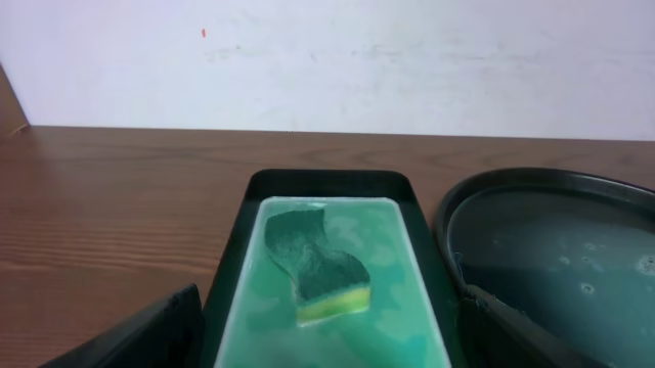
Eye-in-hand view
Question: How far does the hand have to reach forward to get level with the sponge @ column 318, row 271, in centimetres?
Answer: 14.9

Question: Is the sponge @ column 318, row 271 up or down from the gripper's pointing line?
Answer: down

